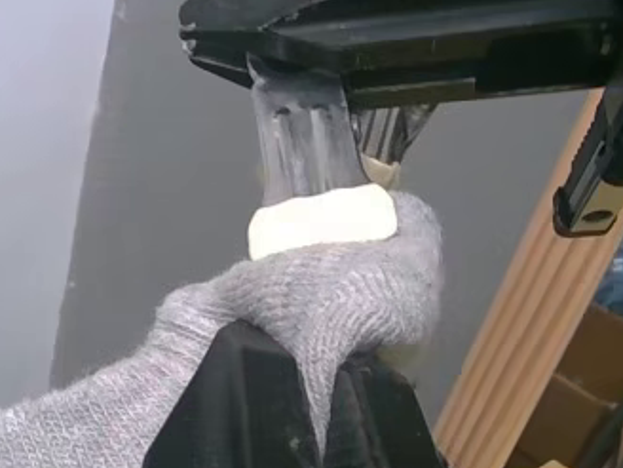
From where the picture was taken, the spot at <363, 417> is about 7.5 centimeters away.
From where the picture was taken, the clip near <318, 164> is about 11.5 centimeters away.
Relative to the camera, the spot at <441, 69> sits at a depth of 12.7 centimeters.
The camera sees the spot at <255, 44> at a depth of 12.6 centimeters.
